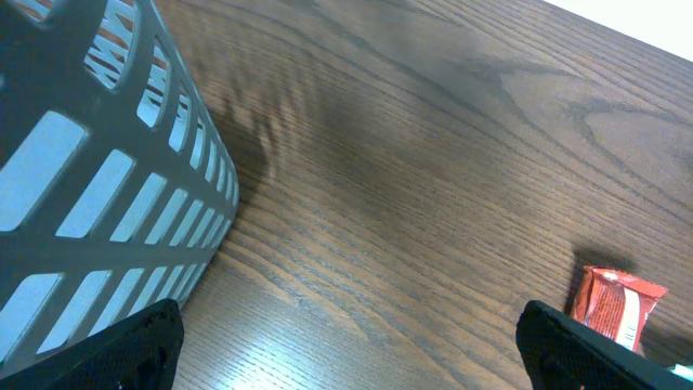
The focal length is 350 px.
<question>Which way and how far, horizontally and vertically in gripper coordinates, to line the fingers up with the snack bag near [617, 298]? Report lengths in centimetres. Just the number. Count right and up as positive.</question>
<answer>19.0, -10.1</answer>
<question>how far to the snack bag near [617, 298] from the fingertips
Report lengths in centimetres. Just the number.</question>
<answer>24.6</answer>
